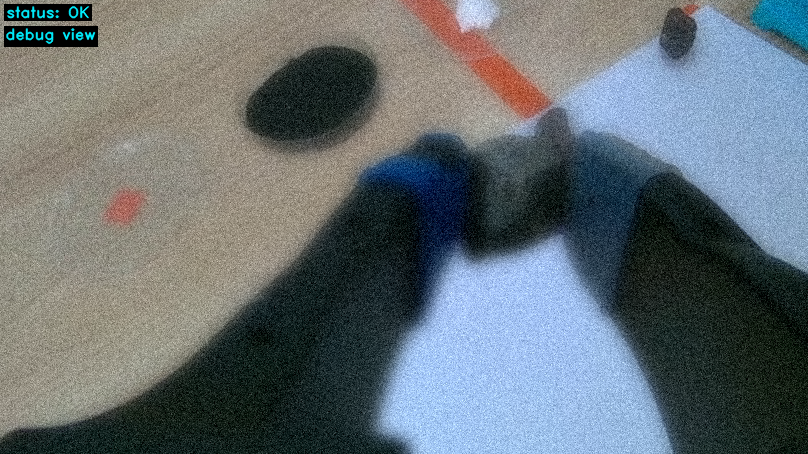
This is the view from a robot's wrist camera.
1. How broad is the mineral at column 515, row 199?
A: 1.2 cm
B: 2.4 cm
B: 2.4 cm
